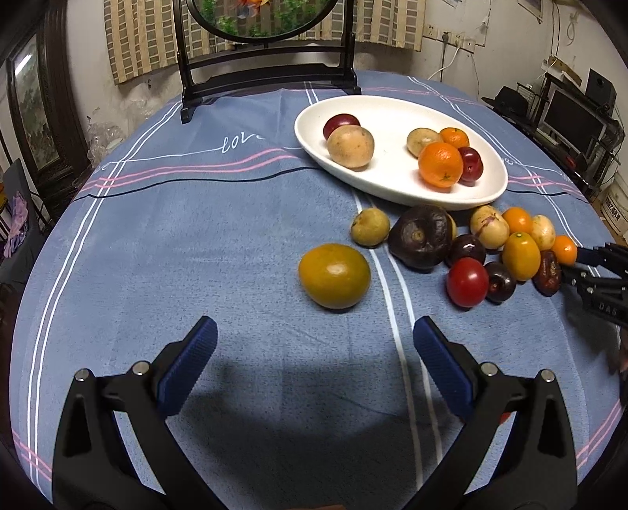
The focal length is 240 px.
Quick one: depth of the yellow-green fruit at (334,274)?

12.7 cm.

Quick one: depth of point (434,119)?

29.4 cm.

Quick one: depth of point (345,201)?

19.7 cm.

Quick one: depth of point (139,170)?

23.9 cm.

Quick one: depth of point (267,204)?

20.3 cm.

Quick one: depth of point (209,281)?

15.7 cm.

